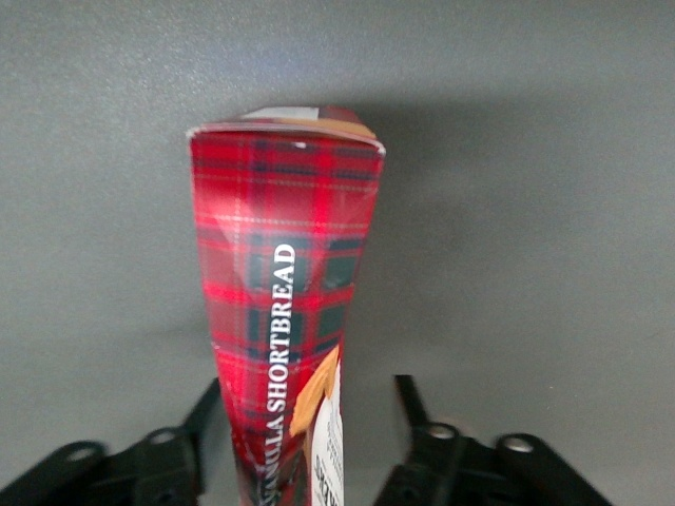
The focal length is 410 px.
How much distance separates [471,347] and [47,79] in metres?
0.234

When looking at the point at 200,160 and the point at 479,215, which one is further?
the point at 479,215

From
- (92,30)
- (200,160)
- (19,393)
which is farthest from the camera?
(19,393)

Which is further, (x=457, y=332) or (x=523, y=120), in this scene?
(x=457, y=332)

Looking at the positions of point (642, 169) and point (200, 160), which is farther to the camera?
point (642, 169)

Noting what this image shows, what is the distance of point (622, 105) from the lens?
18.5 cm

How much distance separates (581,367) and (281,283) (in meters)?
0.225

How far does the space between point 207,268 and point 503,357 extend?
19.5cm

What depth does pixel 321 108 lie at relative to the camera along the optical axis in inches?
6.59

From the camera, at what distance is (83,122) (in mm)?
168

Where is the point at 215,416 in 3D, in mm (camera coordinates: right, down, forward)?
(-41, 52, 134)

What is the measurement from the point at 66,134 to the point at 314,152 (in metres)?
0.145

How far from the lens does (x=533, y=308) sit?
221mm

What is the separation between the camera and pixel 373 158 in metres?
0.089

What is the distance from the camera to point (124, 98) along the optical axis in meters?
0.166

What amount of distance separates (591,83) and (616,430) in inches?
8.48

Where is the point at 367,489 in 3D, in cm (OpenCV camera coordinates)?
(1.7, 14.9, 26.3)

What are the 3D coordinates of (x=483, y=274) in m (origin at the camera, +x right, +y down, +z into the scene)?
(0.074, 0.008, 0.211)

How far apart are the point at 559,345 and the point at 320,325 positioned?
192 mm

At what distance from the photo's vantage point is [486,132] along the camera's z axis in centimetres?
18.4

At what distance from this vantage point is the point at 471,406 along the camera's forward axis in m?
0.243

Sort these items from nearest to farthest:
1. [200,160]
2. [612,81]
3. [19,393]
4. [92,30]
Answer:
1. [200,160]
2. [92,30]
3. [612,81]
4. [19,393]

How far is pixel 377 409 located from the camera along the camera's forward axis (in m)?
0.238
